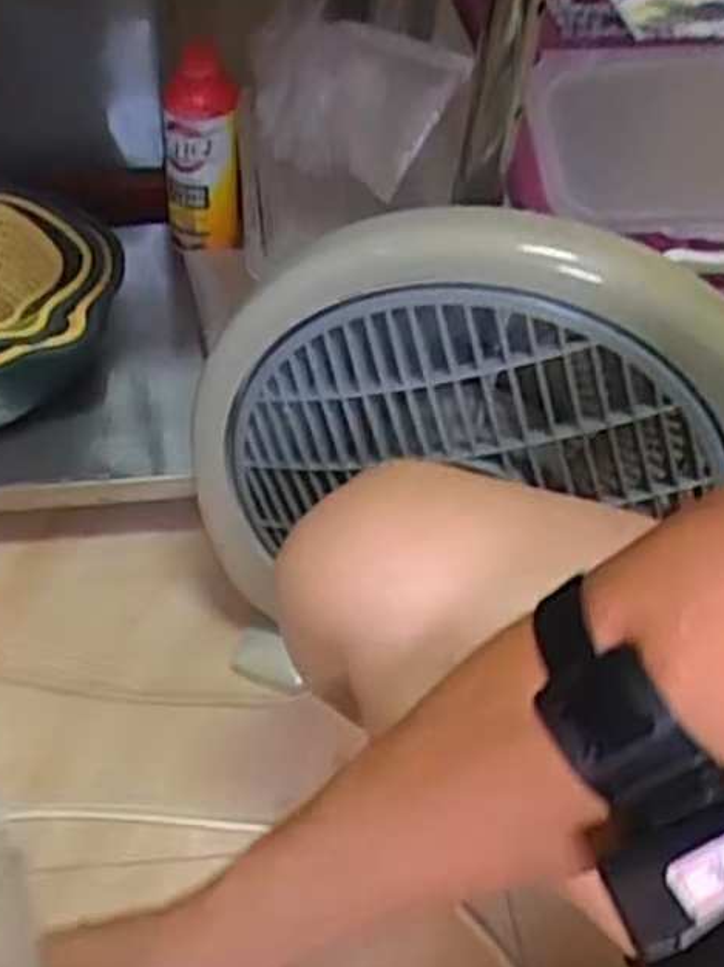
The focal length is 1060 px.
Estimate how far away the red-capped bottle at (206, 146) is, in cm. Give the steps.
Opposite edges: (198, 41), (203, 250)
True size ≈ 18.6 cm
Size in the image = √((203 - 198)² + (250 - 41)²) = 209 px
Depth = focal length × true size / size in the image = 1060 × 18.6 / 209 = 94.3 cm
